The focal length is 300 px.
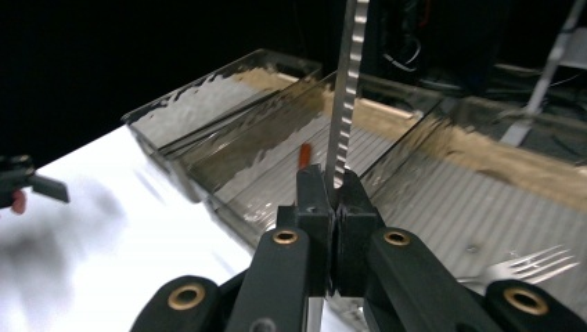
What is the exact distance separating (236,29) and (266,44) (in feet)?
0.589

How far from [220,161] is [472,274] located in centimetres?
27.2

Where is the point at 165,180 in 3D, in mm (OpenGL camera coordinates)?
(-180, -21, -424)

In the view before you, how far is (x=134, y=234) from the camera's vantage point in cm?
35.9

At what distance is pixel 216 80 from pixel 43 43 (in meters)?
0.651

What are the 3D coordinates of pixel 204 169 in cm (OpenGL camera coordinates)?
(-9.7, -0.4, -32.8)

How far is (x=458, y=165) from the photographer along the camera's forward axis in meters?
0.360

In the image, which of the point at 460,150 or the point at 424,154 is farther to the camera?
the point at 460,150

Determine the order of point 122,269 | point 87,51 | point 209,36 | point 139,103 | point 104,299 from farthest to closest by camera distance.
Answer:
point 209,36 → point 139,103 → point 87,51 → point 122,269 → point 104,299

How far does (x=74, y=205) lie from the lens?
41.8 cm

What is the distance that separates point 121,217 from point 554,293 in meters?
0.457

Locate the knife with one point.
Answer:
(344, 104)

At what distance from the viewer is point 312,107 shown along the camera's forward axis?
41.8 cm

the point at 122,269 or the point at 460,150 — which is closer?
the point at 122,269

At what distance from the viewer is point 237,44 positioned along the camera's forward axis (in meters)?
1.259

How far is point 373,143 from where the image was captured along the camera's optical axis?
0.413m

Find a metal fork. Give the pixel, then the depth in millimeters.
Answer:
(529, 266), 262 millimeters

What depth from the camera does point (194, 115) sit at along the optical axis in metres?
0.498

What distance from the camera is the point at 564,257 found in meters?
0.263
